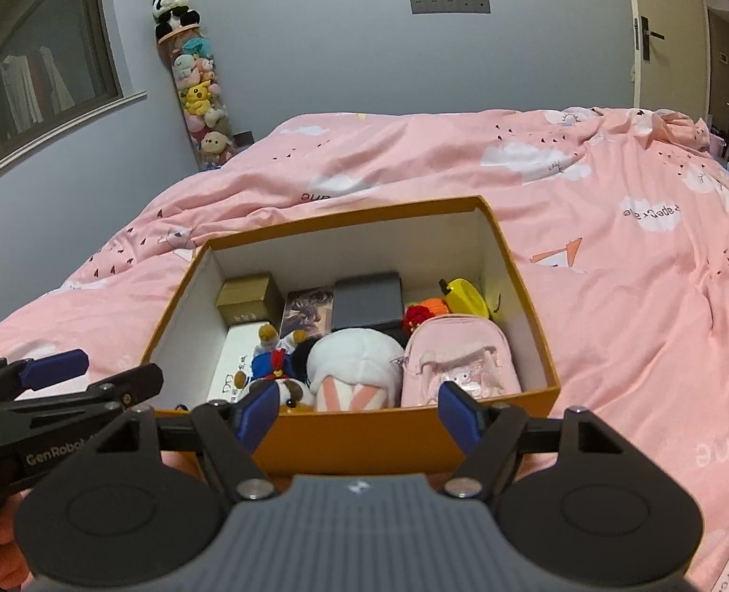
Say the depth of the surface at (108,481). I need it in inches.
1.9 inches
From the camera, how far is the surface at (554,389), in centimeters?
16.2 centimeters
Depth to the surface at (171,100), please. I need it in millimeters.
1655 millimeters
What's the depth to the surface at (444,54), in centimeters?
153.7 centimeters
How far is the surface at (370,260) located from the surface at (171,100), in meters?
2.071 meters
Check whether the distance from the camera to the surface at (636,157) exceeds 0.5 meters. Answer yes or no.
yes
